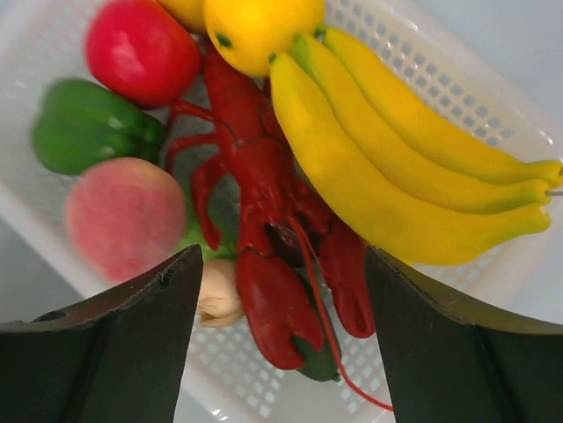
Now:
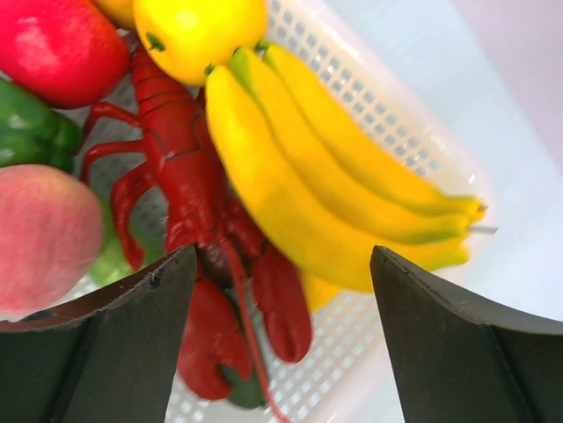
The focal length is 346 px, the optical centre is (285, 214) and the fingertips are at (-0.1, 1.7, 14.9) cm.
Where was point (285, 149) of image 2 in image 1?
[347, 126]
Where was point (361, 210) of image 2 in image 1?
[428, 183]
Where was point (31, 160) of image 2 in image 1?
[127, 154]
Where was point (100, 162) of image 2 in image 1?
[181, 155]
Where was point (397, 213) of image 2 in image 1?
[467, 184]
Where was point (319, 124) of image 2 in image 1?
[380, 100]
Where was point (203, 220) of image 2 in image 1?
[272, 201]
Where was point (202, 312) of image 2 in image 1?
[274, 288]
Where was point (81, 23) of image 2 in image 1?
[161, 32]
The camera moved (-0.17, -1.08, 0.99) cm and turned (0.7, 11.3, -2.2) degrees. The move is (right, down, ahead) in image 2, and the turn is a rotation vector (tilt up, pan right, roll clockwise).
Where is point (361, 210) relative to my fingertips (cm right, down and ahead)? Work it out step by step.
In image 1: (428, 183)
Lens distortion: small
Corrected for the turn = (428, 183) rotated by (-0.7, -11.3, 2.2) degrees = (354, 193)
Shift in y = 193 − 210 = -17 px
Pixels from centre = 193 − 214 = -21 px
Depth = (focal length × move down − pixels from centre × move ahead) / shift = (346 × (-1.08) − (-21) × 0.99) / (-17) = (-373.68 − (-20.79)) / (-17) = -352.89 / (-17) = 20.8 cm
Right of the camera = (x − centre x) × depth / focal length = (361 − 285) × 20.8 / 346 = 4.6 cm
Down from the camera = (y − centre y) × depth / focal length = (210 − 214) × 20.8 / 346 = -0.2 cm
From the fingertips = (right, down, depth) − fingertips = (4.6, -0.2, 20.8) − (-0.1, 1.7, 14.9) = (4.7, -1.9, 5.9) cm
Would the fingertips close on that exact spot? no
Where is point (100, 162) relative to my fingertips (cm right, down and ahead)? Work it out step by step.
In image 1: (181, 155)
Lens distortion: small
Corrected for the turn = (181, 155) rotated by (-0.7, -11.3, 2.2) degrees = (104, 149)
Shift in y = 149 − 162 = -13 px
Pixels from centre = 149 − 214 = -65 px
Depth = (focal length × move down − pixels from centre × move ahead) / shift = (346 × (-1.08) − (-65) × 0.99) / (-13) = (-373.68 − (-64.35)) / (-13) = -309.33 / (-13) = 23.8 cm
Right of the camera ≈ -12.9 cm
Down from the camera ≈ -3.6 cm
From the fingertips = (right, down, depth) − fingertips = (-12.9, -3.6, 23.8) − (-0.1, 1.7, 14.9) = (-12.8, -5.3, 8.9) cm
Would the fingertips close on that exact spot? no
